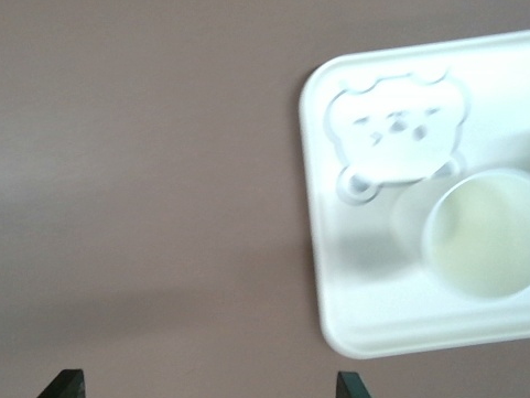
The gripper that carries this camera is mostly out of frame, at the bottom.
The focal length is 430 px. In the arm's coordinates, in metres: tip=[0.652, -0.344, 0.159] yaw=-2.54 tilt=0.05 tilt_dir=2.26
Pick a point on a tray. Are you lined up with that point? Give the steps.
Tray: pixel (393, 118)
Going straight down, the gripper lands at: (222, 283)
Gap right in the picture ~ 0.126 m
Gap up in the picture ~ 0.121 m
Picture right, in the arm's axes = (cos(yaw), sin(yaw)) = (cos(-2.54), sin(-2.54)) = (-0.824, -0.566)
Picture up, in the arm's axes = (-sin(yaw), cos(yaw)) = (0.566, -0.824)
Move = gap right * picture right + gap up * picture up = 0.126 * (-0.824, -0.566) + 0.121 * (0.566, -0.824) = (-0.035, -0.171) m
Goal = tip + move = (0.652, -0.344) + (-0.035, -0.171) = (0.617, -0.515) m
Length of the move = sqrt((-0.035)**2 + (-0.171)**2) = 0.175 m
Lined up (within 0.02 m)? 0.175 >= 0.02, so no
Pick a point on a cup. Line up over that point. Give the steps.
Cup: pixel (484, 228)
Going straight down, the gripper lands at: (222, 283)
Gap right in the picture ~ 0.196 m
Gap up in the picture ~ 0.040 m
Picture right, in the arm's axes = (cos(yaw), sin(yaw)) = (cos(-2.54), sin(-2.54)) = (-0.824, -0.566)
Picture up, in the arm's axes = (-sin(yaw), cos(yaw)) = (0.566, -0.824)
Move = gap right * picture right + gap up * picture up = 0.196 * (-0.824, -0.566) + 0.040 * (0.566, -0.824) = (-0.139, -0.144) m
Goal = tip + move = (0.652, -0.344) + (-0.139, -0.144) = (0.513, -0.488) m
Length of the move = sqrt((-0.139)**2 + (-0.144)**2) = 0.200 m
Already lined up (within 0.02 m)? 0.200 >= 0.02, so no
